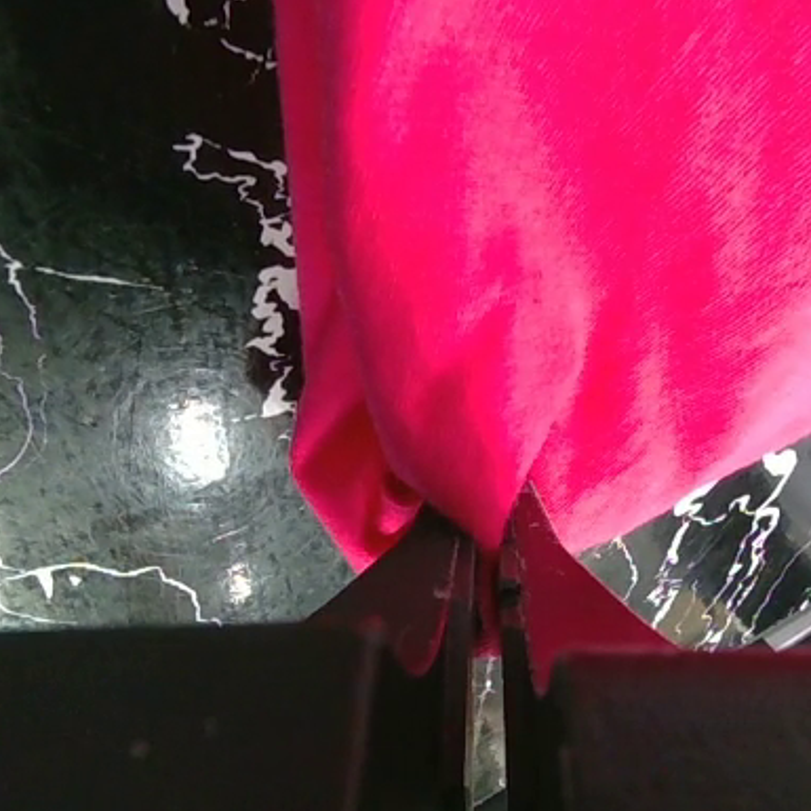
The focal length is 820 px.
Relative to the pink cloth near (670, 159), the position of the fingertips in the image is lower.
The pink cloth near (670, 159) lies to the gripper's right.
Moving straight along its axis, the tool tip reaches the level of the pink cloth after 0.023 m.
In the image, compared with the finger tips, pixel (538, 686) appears lower.
